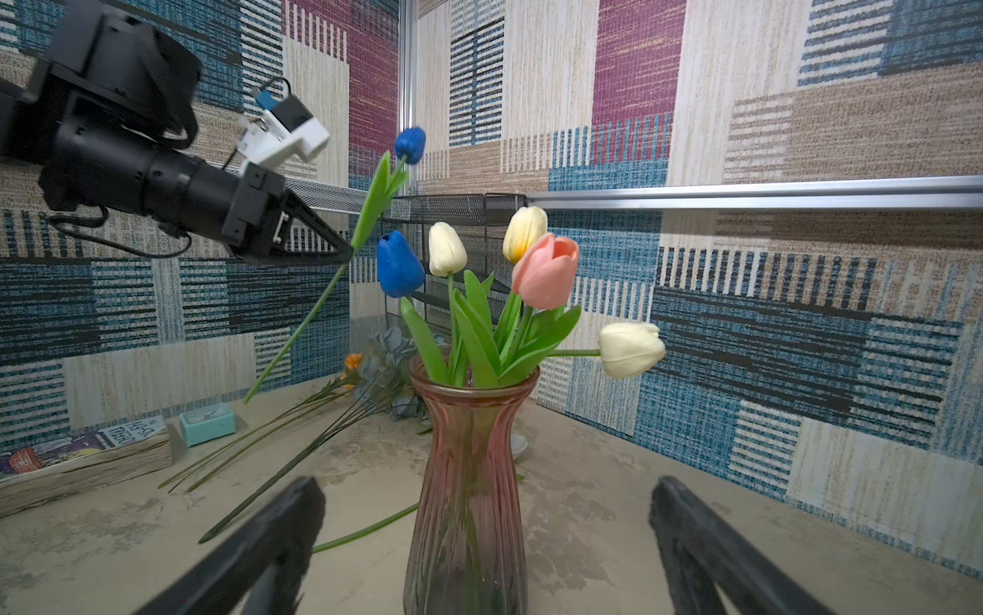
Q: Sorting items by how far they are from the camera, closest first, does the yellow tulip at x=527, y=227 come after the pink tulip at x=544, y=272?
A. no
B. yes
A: B
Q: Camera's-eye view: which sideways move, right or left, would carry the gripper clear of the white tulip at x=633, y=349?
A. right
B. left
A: B
